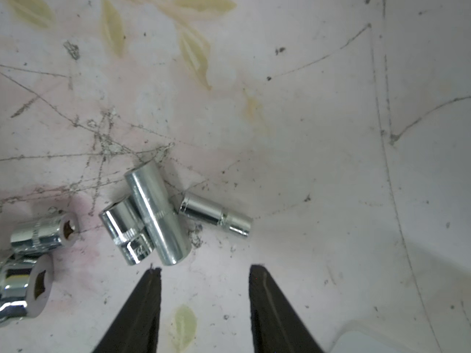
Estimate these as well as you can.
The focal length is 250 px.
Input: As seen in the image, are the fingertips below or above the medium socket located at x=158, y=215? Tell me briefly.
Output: The fingertips appear below the medium socket located at x=158, y=215 in the image.
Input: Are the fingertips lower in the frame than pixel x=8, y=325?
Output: No.
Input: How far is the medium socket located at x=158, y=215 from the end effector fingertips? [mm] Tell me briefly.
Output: The Euclidean distance from the gripper fingertips to the medium socket located at x=158, y=215 is 36mm.
